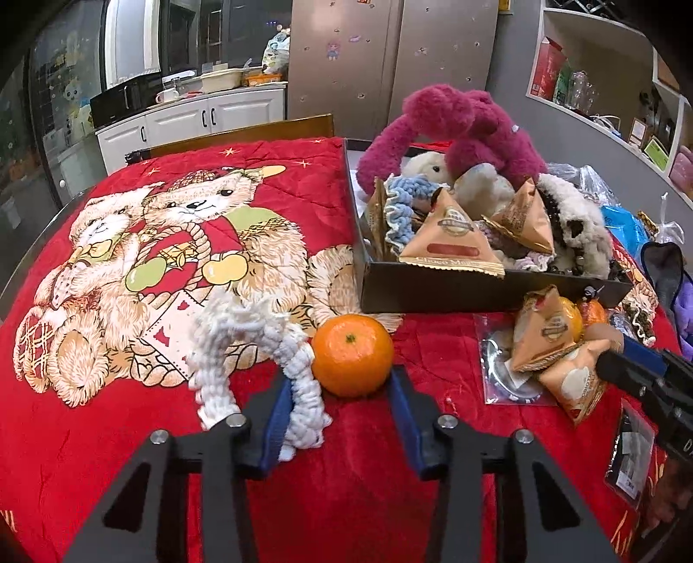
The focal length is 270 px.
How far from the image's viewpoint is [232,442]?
6.5 centimetres

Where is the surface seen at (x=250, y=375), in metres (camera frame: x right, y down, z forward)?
(-0.045, 0.038, 0.123)

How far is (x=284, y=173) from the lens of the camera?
27.5cm

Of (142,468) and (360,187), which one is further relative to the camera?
(360,187)

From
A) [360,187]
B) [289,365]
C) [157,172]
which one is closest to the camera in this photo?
[289,365]

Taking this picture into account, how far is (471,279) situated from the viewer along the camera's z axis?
0.135 meters

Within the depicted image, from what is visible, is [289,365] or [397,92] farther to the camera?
[397,92]

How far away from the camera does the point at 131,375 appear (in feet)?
0.363

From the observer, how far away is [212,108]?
3.603 feet

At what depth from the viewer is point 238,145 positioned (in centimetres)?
33.8

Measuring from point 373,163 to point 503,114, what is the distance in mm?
130

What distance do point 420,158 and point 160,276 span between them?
22.3cm

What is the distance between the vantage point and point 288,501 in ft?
0.281

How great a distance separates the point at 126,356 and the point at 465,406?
19.3 centimetres

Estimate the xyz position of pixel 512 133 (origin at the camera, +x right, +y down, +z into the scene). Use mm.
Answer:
(141, -136, 153)

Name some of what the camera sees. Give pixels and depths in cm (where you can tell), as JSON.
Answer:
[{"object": "white knitted rope", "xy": [212, 361]}, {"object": "orange tangerine", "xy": [352, 354], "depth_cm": 10.7}]

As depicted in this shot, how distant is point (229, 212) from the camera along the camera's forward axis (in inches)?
8.45

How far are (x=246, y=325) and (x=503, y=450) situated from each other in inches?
4.10
